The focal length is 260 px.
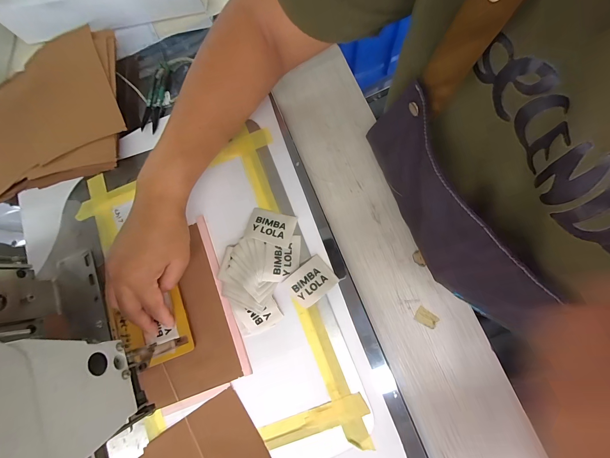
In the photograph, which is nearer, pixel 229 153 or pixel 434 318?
pixel 434 318

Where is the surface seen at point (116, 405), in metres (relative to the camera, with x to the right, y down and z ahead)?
(-0.152, 0.142, 0.212)

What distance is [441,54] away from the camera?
19.0cm

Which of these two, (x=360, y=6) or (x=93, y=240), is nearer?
(x=360, y=6)

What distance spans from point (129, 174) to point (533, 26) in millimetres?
430

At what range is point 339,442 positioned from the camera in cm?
27.8

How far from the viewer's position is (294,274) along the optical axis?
0.300 meters

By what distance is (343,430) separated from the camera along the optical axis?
0.278m

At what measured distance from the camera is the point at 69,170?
341mm

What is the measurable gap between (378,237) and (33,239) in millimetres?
469

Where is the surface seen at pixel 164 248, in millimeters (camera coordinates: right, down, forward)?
(-144, 20, 269)

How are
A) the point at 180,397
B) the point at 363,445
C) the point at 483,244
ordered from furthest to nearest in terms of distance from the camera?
the point at 180,397
the point at 363,445
the point at 483,244

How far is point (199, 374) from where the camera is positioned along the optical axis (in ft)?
1.001

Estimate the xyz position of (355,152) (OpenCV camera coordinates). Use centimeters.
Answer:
(6.7, -10.2, 34.9)

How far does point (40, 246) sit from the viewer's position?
1.191 feet

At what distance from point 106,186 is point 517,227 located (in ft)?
1.522

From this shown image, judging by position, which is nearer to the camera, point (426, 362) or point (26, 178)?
point (426, 362)

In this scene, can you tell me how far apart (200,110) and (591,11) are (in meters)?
0.287

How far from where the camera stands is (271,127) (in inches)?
13.75

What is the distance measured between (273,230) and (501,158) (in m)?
0.226

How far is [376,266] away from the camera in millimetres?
311

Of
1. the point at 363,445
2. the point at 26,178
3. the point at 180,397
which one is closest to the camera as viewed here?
the point at 363,445

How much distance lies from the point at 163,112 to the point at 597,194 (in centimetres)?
45.0
